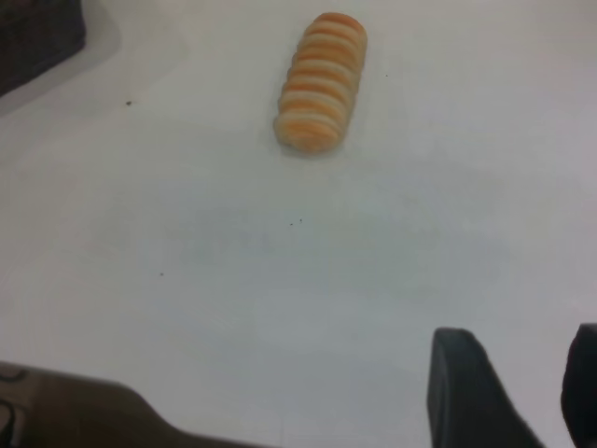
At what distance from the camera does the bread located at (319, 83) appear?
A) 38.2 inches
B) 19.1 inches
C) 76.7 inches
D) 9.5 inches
B
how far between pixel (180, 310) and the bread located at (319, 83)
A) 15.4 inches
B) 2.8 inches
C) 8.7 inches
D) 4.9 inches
C
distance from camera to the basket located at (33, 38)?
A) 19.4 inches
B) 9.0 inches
A
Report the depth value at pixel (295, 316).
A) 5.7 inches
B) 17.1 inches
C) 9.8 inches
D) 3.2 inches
B
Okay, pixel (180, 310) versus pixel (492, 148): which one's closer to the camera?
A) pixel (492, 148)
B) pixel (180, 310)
B
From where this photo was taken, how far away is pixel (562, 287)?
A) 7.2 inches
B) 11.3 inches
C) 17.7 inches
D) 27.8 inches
C
